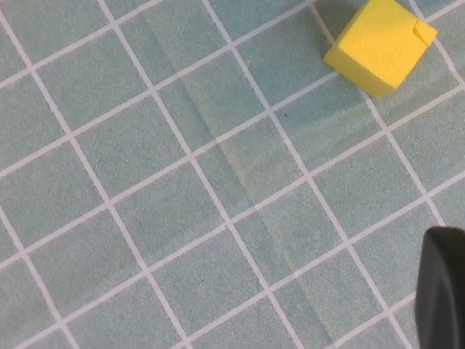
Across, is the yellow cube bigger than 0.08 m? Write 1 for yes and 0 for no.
0
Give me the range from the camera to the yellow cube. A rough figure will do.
0.31 m
